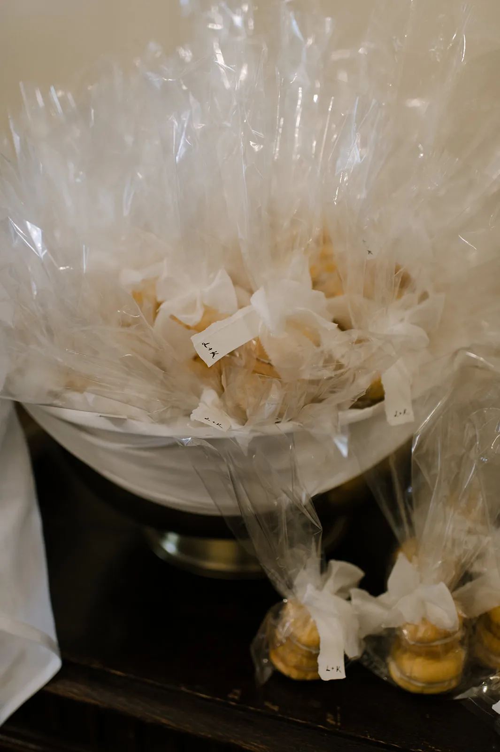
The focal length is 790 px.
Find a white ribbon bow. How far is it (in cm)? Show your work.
Pixel: (332, 615)
Endpoints: (329, 562), (336, 678)
Size in the image = √((336 - 329)² + (678 - 562)²) = 116 px
True size ≈ 8.0 cm
Depth = focal length · true size / size in the image = 790 · 8.0 / 116 = 54.5 cm
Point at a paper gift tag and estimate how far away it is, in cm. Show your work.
Pixel: (329, 646)
Endpoints: (316, 609), (334, 678)
Size in the image = √((334 - 316)² + (678 - 609)²) = 71 px
True size ≈ 4.8 cm
Depth = focal length · true size / size in the image = 790 · 4.8 / 71 = 53.4 cm
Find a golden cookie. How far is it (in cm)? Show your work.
Pixel: (420, 685)
Endpoints: (389, 675), (453, 689)
Size in the image = √((453 - 389)² + (689 - 675)²) = 66 px
True size ≈ 4.4 cm
Depth = focal length · true size / size in the image = 790 · 4.4 / 66 = 52.7 cm
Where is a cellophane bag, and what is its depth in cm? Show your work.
Pixel: (286, 560)
Endpoints: (234, 438), (331, 677)
Size in the image = √((331 - 234)² + (677 - 438)²) = 258 px
True size ≈ 17.9 cm
Depth = focal length · true size / size in the image = 790 · 17.9 / 258 = 54.8 cm
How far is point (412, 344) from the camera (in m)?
0.523
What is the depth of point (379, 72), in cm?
59.0
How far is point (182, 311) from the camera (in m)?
0.532
